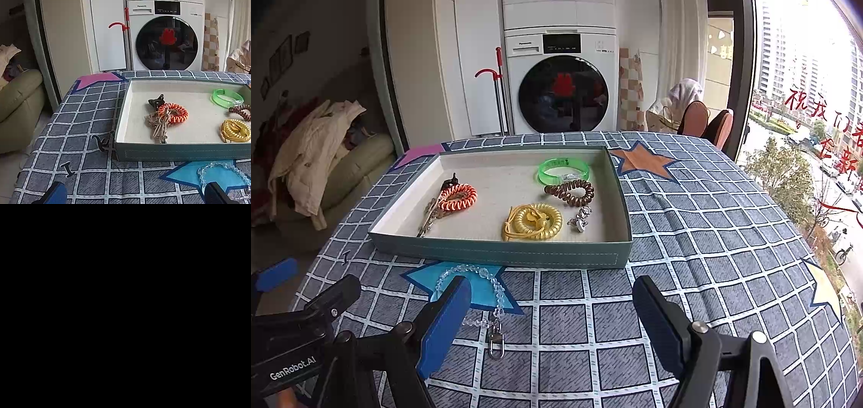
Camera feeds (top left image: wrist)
Hey, which is nearer the camera, the clasp near column 227, row 171 or the spot at pixel column 105, row 87?
Answer:
Of the clasp near column 227, row 171 and the spot at pixel column 105, row 87, the camera is closer to the clasp near column 227, row 171.
Give me the depth of the teal tray near column 201, row 151. A rough figure will do.
Answer:
The distance between the lens and the teal tray near column 201, row 151 is 187 mm.
How far away from the viewer does the curved clip near column 104, row 141 sit? A rough figure will do.
Answer:
The image puts the curved clip near column 104, row 141 at a depth of 251 mm.
The beige key strap near column 161, row 127 is how far from the camera? A rough figure will do.
Answer:
From where the picture was taken, the beige key strap near column 161, row 127 is about 248 mm away.
need distance the clasp near column 227, row 171 to the beige key strap near column 161, row 127
A rough figure will do.
Answer:
The beige key strap near column 161, row 127 lies at a distance from the clasp near column 227, row 171 of about 121 mm.
How far into the scene is the spot at pixel column 220, row 59, counting from the camera? A rough figure will do.
Answer:
The spot at pixel column 220, row 59 is at a depth of 1339 mm.
Who's closer to the camera, the spot at pixel column 87, row 137 or the spot at pixel column 93, row 32?
Answer:
Between the spot at pixel column 93, row 32 and the spot at pixel column 87, row 137, the nearer to the camera turns out to be the spot at pixel column 87, row 137.
Estimate the distance that separates the curved clip near column 104, row 141 and the teal tray near column 201, row 151. A rough figure will do.
Answer:
A straight line from the curved clip near column 104, row 141 to the teal tray near column 201, row 151 would be 144 mm long.
